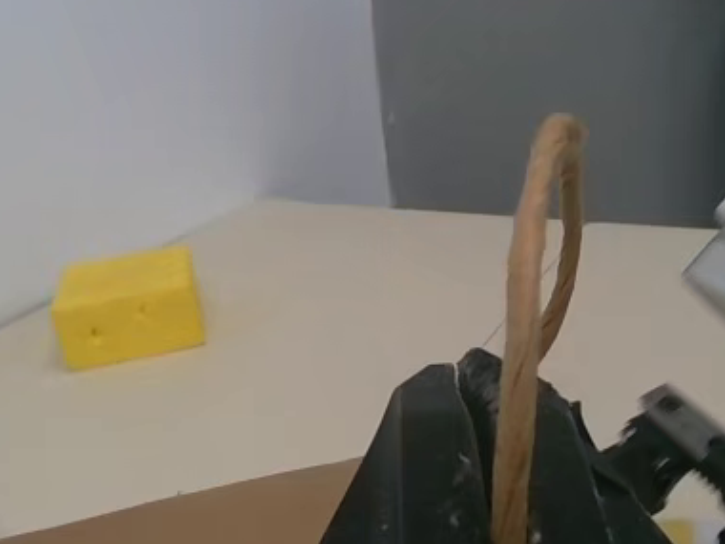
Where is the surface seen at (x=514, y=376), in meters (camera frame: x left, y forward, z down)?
(-0.014, 0.067, 0.010)

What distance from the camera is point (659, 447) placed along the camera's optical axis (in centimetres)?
18.4

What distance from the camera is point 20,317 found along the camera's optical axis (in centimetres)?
66.3

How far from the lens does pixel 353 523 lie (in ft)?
0.208

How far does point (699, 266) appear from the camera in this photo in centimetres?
13.2

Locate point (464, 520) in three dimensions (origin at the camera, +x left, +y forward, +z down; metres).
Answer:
(-0.008, 0.060, 0.020)

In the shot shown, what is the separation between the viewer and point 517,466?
63 mm

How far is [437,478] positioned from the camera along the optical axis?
0.064 metres

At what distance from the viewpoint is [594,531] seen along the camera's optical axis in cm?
5.9

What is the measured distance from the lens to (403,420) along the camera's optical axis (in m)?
0.072

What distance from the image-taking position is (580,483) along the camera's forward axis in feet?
0.209

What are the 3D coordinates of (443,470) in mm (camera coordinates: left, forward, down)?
(-7, 65, 18)

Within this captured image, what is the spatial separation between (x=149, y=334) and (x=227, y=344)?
0.058 metres
